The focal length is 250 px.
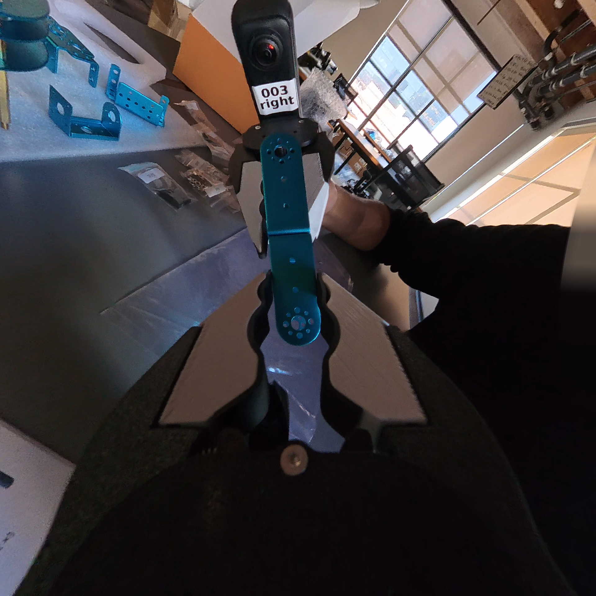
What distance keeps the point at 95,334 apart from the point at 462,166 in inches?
254.06

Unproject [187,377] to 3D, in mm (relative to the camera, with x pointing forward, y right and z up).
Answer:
(73, -32, -23)

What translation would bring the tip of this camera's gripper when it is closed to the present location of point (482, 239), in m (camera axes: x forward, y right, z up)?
(0.255, 0.302, 0.081)

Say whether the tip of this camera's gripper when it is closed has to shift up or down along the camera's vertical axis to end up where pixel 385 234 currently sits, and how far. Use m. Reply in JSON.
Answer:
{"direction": "up", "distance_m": 0.106}

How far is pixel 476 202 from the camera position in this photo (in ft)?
14.310

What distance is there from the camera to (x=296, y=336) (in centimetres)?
13.5

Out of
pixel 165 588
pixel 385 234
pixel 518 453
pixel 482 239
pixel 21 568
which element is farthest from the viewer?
pixel 385 234

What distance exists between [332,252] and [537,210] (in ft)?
13.006

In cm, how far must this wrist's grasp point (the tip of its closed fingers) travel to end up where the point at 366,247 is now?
38.9

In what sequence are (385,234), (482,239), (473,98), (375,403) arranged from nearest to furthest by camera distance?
1. (375,403)
2. (482,239)
3. (385,234)
4. (473,98)

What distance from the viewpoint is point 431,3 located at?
4320 mm

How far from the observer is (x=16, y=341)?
127 millimetres

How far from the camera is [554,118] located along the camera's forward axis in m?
4.010

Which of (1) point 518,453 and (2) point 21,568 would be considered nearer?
(2) point 21,568

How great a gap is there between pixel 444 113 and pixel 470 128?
0.637m

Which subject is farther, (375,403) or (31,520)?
(31,520)

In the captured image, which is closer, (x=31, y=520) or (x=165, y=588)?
(x=165, y=588)

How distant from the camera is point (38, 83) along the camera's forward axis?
22.1 cm

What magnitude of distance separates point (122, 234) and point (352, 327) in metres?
0.200

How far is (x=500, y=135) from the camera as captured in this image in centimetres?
456.4

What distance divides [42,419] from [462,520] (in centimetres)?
16.8

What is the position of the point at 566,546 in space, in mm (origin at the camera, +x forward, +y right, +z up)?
(206, 222, -205)

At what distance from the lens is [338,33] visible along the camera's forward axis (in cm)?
480.0

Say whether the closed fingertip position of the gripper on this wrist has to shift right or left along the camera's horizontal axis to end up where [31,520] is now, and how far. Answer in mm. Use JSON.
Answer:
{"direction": "left", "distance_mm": 108}

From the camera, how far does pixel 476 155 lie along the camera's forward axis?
4.801 metres

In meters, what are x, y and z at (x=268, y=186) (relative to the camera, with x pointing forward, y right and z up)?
(0.155, -0.018, 0.069)

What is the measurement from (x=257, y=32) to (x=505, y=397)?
417 millimetres
